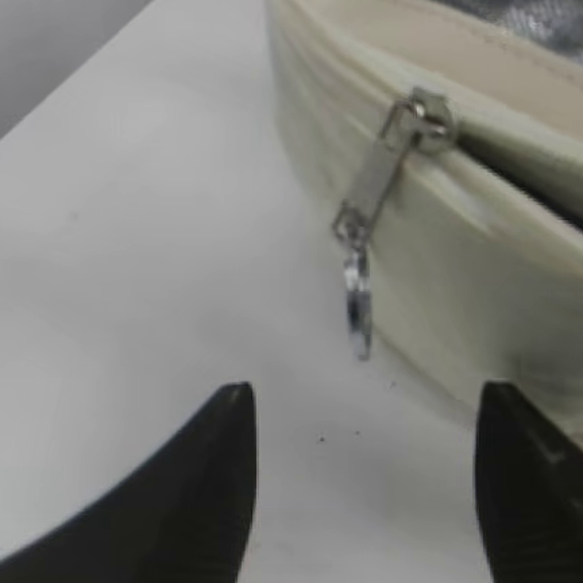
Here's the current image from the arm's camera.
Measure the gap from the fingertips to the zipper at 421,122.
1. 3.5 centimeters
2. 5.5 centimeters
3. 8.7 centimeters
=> 2
